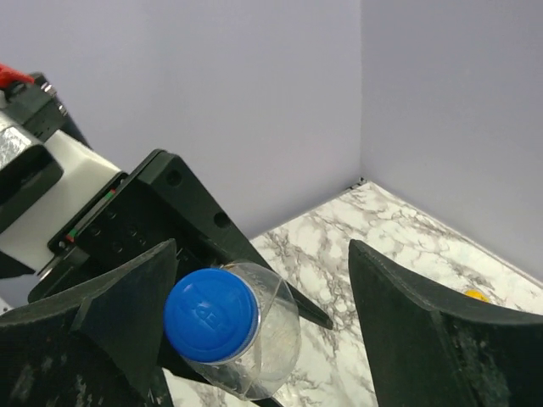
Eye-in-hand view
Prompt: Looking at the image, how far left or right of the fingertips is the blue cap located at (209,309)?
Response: 1.4 centimetres left.

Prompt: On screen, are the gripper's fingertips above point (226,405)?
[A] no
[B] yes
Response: B

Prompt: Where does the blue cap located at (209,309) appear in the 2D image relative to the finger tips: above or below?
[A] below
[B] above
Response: A

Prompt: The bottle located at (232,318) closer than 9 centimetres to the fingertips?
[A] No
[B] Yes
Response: B

